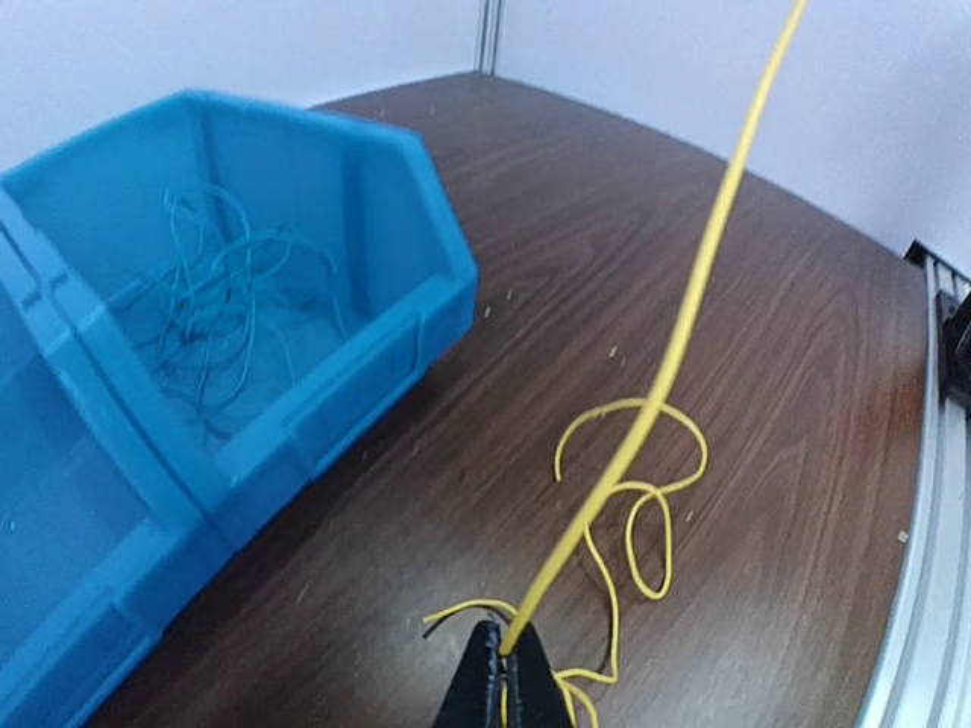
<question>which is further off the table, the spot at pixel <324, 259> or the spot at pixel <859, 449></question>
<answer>spot at pixel <324, 259></answer>
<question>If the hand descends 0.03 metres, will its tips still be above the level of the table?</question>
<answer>Yes.</answer>
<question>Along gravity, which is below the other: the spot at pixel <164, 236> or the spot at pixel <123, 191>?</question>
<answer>spot at pixel <164, 236></answer>
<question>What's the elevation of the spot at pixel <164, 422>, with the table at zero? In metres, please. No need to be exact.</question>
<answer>0.08</answer>
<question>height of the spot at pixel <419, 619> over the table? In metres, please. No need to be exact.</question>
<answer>0.00</answer>
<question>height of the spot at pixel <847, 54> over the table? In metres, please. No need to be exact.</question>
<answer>0.18</answer>
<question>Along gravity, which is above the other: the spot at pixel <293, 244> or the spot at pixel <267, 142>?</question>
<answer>spot at pixel <267, 142></answer>
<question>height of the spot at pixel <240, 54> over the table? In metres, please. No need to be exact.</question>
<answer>0.08</answer>
